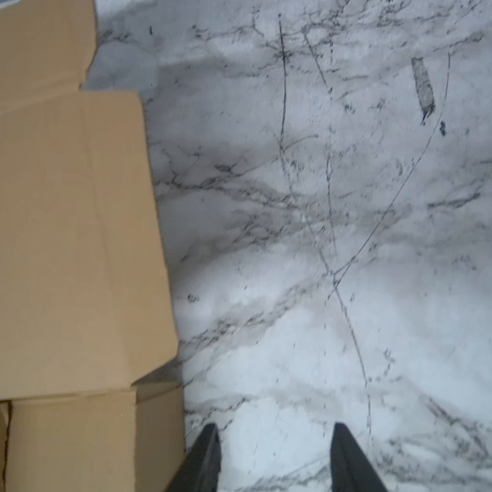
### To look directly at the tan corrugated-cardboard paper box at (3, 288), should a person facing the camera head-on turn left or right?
right

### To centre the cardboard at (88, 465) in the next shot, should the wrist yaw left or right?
left

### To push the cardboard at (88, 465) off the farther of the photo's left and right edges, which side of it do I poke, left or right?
left

